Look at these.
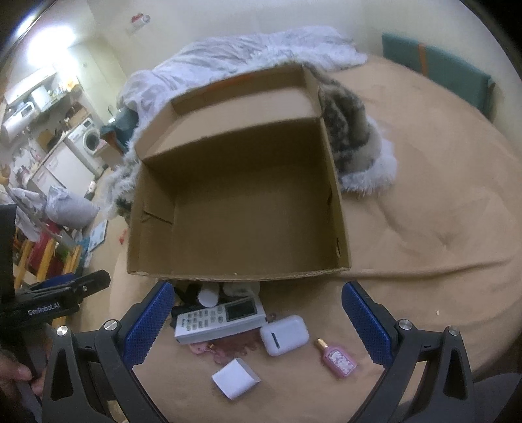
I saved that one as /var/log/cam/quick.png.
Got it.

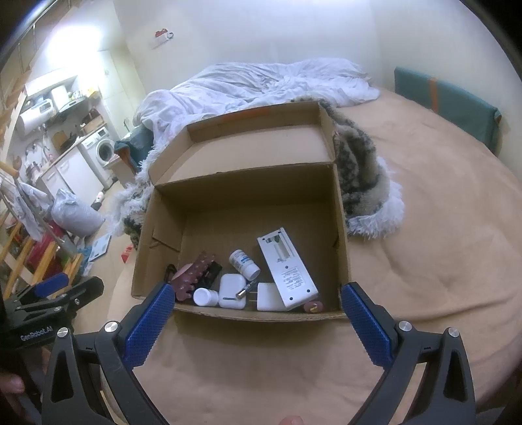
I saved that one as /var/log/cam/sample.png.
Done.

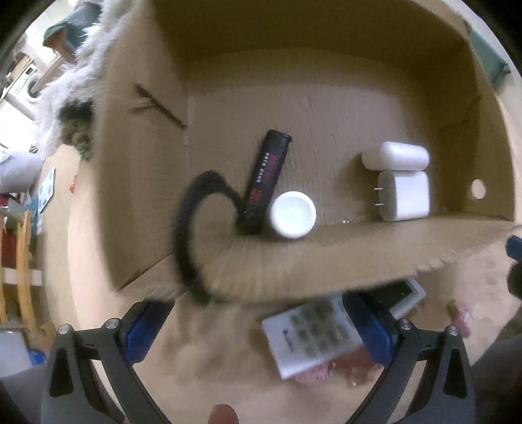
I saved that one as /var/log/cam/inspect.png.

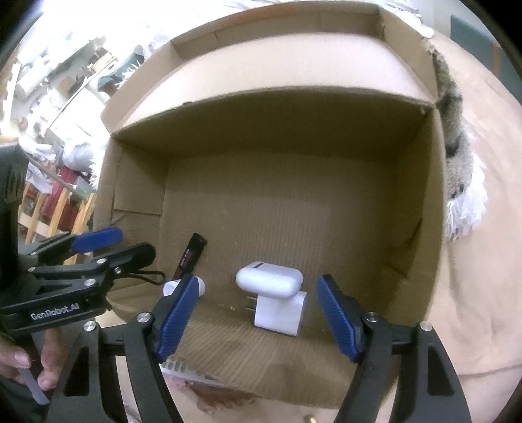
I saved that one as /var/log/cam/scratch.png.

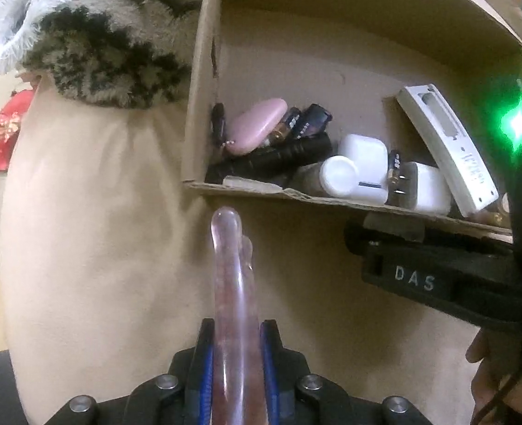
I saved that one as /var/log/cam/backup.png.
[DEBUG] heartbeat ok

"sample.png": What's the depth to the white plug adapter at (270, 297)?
26.4 centimetres.
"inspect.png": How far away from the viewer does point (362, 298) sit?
8.8 centimetres.
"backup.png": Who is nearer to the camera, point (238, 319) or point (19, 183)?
Point (238, 319).
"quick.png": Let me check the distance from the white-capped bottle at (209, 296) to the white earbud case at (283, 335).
10.8 centimetres.
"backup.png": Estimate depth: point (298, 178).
19.9 centimetres.
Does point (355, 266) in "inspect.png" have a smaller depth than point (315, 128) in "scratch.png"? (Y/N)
Y.
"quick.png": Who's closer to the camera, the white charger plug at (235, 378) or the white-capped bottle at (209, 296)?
The white charger plug.
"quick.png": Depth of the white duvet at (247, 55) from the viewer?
99.8 centimetres.
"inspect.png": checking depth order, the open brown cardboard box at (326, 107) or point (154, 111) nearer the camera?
Point (154, 111).
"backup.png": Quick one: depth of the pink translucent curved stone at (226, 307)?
11.3 centimetres.
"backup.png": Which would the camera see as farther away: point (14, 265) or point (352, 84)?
Point (352, 84).
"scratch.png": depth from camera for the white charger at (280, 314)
16.6 centimetres.
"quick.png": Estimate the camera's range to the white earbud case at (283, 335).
20.9 centimetres.
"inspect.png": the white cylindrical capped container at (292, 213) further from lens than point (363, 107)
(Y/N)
N.
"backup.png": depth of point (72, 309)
15.7 centimetres.
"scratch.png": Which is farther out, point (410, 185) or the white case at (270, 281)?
The white case at (270, 281).
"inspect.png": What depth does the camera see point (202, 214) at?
13.9 centimetres.
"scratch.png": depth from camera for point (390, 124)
9.5 centimetres.
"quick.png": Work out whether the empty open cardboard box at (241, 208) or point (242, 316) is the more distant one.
The empty open cardboard box at (241, 208).
